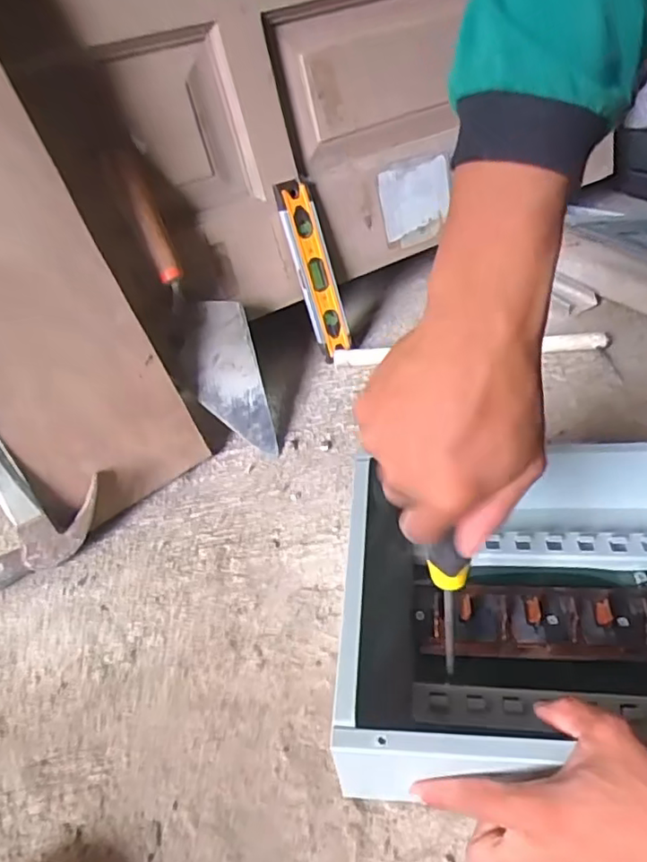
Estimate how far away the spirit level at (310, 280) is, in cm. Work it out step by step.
Opposite edges: (288, 180), (338, 349)
Real span ≈ 21.8 cm
Apparent span = sqrt((338 - 288)^2 + (349 - 180)^2) = 176 px
Focal length ≈ 590 px
Depth = focal length * real span / apparent span = 590 * 21.8 / 176 = 73.1 cm
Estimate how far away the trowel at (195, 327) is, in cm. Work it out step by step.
Opposite edges: (111, 152), (276, 456)
Real span ≈ 37.9 cm
Apparent span = sqrt((276 - 111)^2 + (456 - 152)^2) = 346 px
Depth = focal length * real span / apparent span = 590 * 37.9 / 346 = 64.6 cm
